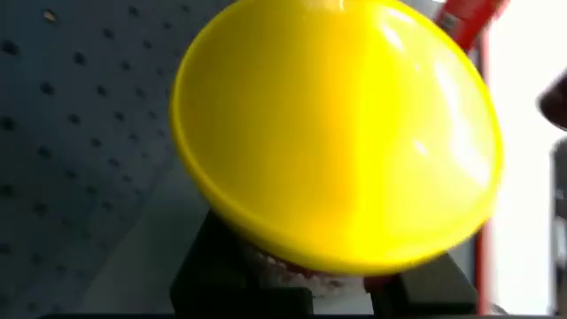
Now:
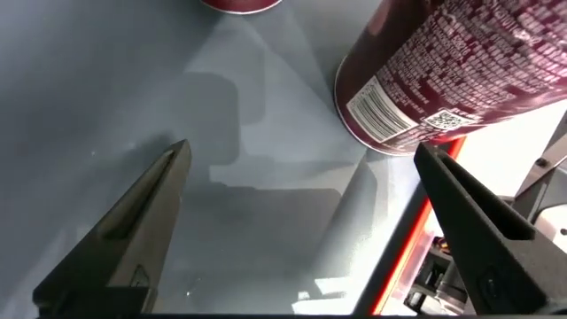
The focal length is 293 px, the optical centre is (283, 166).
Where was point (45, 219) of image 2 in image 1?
out of view
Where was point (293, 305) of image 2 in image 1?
out of view
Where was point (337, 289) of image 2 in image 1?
out of view
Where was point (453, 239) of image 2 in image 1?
on the gripper
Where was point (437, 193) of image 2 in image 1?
on the gripper
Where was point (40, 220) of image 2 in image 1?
out of view
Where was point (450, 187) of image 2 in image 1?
on the gripper
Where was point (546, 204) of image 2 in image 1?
out of view
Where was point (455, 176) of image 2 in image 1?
on the gripper
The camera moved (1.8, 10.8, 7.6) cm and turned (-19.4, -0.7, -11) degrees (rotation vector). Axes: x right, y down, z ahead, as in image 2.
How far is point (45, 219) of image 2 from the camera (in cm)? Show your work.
Same point in image 1: out of view, so can't triangulate
Depth by eye ≈ 13.8 cm
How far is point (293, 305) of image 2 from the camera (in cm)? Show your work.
Same point in image 1: out of view, so can't triangulate
Depth by eye ≈ 13.9 cm
